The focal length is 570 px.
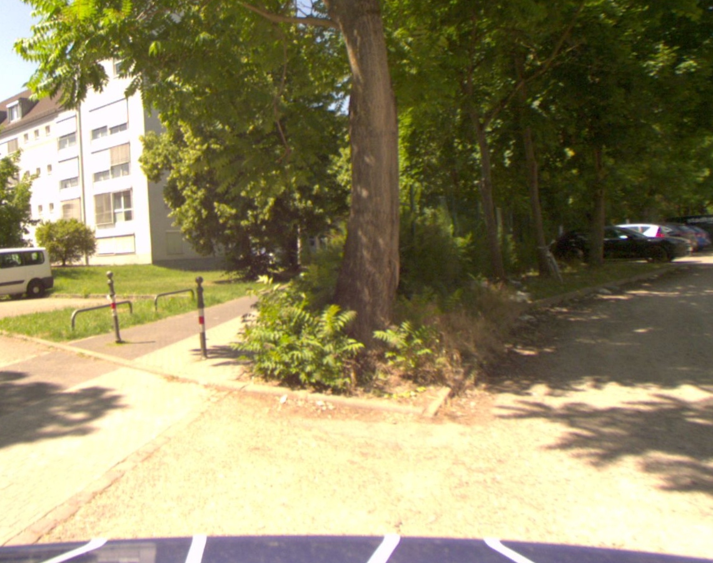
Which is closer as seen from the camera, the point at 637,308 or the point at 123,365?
the point at 123,365

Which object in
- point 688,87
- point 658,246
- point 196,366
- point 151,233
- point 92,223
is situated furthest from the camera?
point 92,223

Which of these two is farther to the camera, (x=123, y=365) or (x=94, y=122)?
(x=94, y=122)

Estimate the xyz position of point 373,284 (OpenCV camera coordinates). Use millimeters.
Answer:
(78, 28, 5705)

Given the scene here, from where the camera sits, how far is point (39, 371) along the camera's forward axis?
271 inches

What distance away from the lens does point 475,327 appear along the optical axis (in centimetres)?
868

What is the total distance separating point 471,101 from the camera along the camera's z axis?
13084 mm

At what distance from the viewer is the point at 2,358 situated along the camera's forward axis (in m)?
7.71

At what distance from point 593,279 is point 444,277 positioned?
302 inches

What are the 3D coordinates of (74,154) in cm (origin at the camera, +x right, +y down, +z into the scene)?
(-2115, -953, 3845)

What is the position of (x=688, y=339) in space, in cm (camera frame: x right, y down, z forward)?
(418, 74, 924)

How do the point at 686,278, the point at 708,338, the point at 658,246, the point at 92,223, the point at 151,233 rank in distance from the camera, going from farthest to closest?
the point at 92,223
the point at 151,233
the point at 658,246
the point at 686,278
the point at 708,338

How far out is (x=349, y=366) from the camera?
5.19 metres

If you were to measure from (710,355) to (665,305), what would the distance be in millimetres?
4767

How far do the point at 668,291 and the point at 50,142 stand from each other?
1599 inches

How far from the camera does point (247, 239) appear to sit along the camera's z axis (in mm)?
23577

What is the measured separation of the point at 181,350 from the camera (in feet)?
27.0

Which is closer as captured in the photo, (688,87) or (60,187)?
(688,87)

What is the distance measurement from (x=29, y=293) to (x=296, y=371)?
699 inches

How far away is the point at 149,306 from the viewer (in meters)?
12.8

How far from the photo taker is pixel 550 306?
11880 millimetres

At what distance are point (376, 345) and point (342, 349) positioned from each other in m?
0.33

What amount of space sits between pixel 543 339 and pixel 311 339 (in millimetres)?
4580
